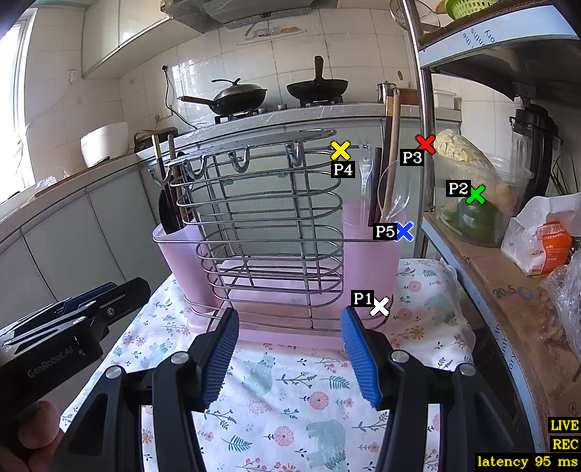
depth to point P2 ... 36 cm
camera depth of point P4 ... 91 cm
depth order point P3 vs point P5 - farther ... point P3
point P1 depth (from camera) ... 21 cm
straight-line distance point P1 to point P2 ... 35 cm
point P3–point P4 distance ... 50 cm
